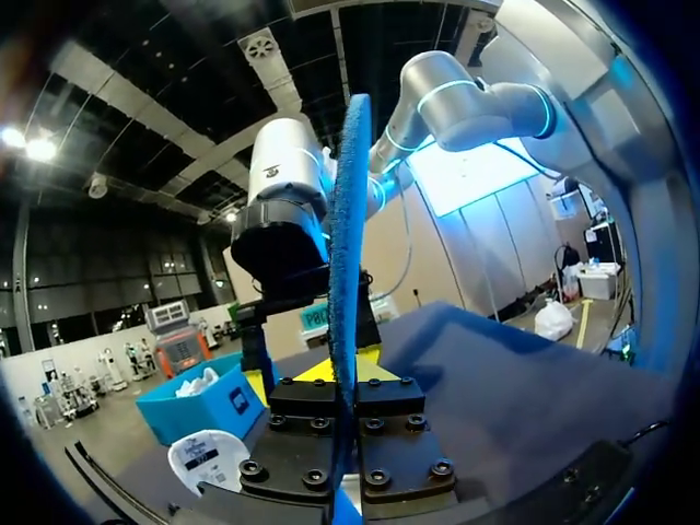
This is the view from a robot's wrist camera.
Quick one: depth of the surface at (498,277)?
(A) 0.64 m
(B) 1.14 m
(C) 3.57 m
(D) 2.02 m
D

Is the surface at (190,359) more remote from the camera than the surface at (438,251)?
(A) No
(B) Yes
B

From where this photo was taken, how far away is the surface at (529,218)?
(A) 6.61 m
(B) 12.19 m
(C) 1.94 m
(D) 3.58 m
C

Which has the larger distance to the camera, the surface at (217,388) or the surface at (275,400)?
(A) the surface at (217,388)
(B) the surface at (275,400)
A

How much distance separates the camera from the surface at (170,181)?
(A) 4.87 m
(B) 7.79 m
A

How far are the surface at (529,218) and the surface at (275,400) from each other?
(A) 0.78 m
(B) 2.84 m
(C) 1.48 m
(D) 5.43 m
B

